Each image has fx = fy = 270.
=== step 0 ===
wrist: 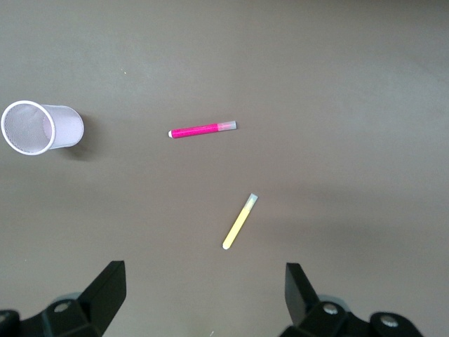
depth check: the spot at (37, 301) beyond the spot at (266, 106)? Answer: Yes.
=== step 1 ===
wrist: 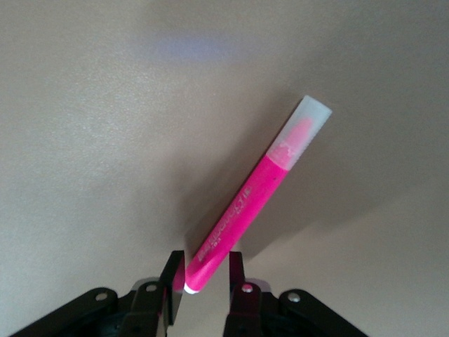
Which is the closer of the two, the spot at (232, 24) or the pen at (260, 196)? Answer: The nearer one is the spot at (232, 24).
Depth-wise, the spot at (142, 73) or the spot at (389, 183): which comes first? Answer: Going with the spot at (142, 73).
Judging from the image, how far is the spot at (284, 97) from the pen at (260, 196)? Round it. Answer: It comes to 5 cm.
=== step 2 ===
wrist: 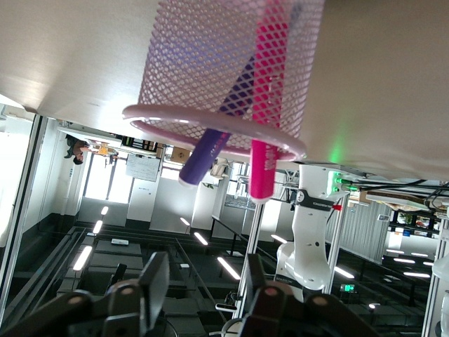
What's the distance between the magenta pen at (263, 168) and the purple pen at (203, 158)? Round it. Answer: Roughly 3 cm in a straight line.
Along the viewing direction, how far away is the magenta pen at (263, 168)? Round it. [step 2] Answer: It's 13 cm away.
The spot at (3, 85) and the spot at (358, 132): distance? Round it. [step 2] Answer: I get 80 cm.
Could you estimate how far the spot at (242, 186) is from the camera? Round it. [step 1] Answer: Somewhere near 16 cm.
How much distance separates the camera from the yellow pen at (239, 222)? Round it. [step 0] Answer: Close to 57 cm.
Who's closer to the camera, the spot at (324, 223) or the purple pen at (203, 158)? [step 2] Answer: Closer: the purple pen at (203, 158)
